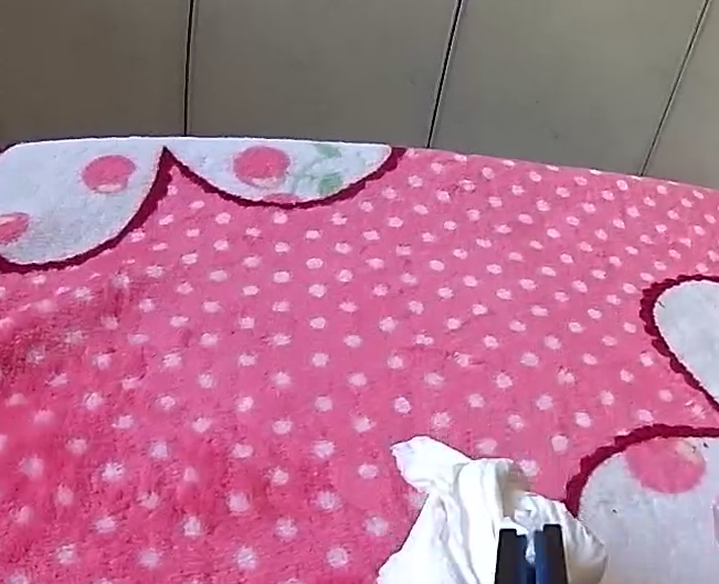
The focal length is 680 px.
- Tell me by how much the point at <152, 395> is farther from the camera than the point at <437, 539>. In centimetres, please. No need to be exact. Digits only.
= 10
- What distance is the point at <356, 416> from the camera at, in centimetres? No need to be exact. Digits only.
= 24
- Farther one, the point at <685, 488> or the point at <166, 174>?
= point at <166, 174>
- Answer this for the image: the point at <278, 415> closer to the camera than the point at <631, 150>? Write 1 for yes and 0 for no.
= 1
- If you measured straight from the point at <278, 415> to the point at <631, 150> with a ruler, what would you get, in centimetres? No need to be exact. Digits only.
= 106
